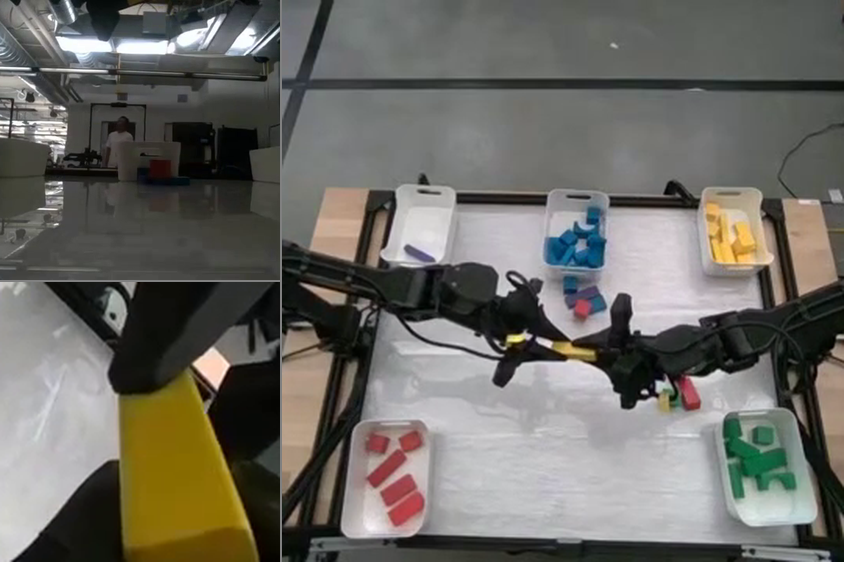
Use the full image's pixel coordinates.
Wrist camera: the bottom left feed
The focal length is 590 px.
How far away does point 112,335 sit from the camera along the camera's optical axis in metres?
0.613

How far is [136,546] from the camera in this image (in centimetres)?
7.6

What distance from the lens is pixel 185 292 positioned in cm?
12.6

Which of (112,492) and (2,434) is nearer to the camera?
(112,492)

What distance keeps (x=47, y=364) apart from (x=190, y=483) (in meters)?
0.455

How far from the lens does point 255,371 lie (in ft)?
0.582

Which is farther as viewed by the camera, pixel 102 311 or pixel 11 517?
pixel 102 311

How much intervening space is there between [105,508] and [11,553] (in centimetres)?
33.6

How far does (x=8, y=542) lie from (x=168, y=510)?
34.5 centimetres

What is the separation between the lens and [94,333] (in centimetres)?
61.1

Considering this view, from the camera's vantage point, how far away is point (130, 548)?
76 mm

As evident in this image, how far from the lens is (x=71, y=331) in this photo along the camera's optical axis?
57.8cm

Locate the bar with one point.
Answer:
(175,492)

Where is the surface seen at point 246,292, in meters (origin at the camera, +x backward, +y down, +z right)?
(-0.126, -0.028, 0.023)

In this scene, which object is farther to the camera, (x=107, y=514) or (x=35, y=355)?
(x=35, y=355)

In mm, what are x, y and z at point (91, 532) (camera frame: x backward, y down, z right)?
(-77, 14, -6)

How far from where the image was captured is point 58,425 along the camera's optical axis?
50.1 cm

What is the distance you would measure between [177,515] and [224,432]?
70mm
